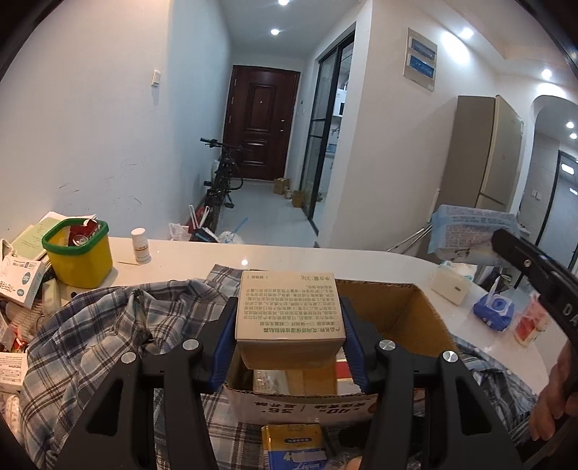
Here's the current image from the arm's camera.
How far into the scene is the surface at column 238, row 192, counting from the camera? ~3241 mm
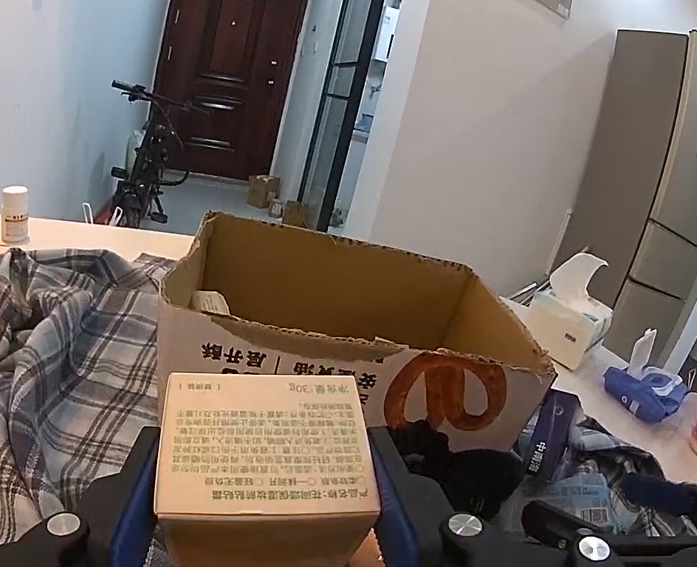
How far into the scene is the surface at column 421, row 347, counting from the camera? ~366 mm
